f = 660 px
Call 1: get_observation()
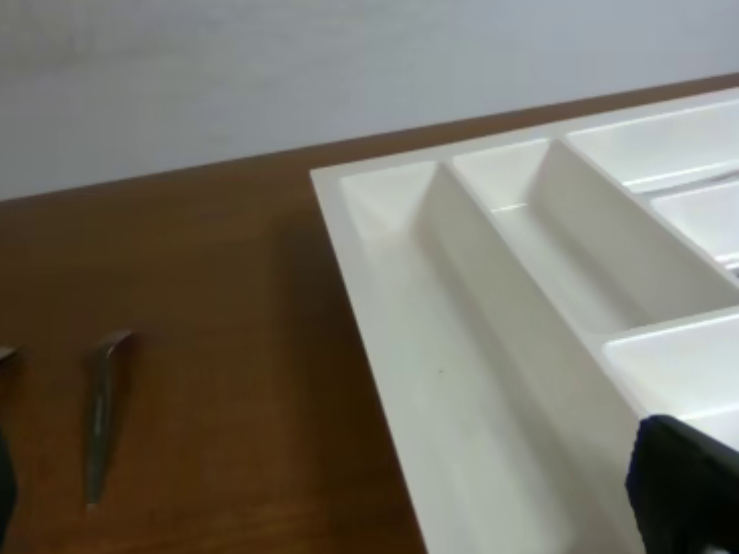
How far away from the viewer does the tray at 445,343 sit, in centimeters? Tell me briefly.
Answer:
Its depth is about 35.8 cm.
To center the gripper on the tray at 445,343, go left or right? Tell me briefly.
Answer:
Hmm, right.
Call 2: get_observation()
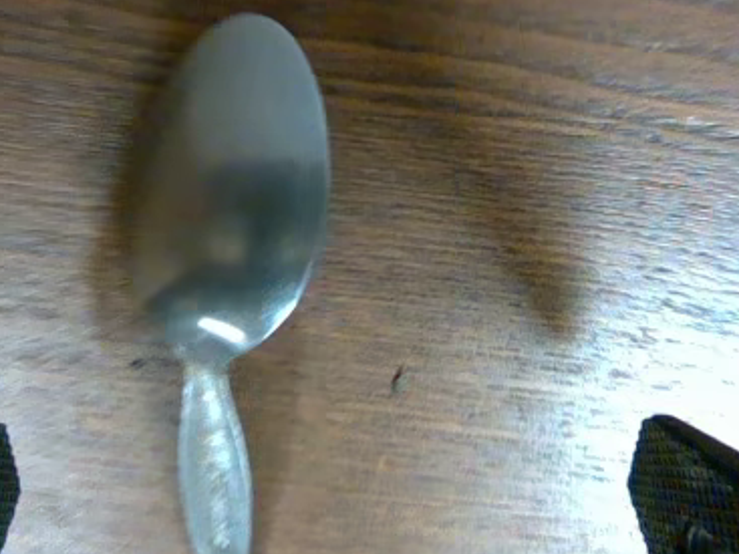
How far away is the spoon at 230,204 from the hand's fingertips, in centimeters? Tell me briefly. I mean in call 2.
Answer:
3.9 cm in a straight line.
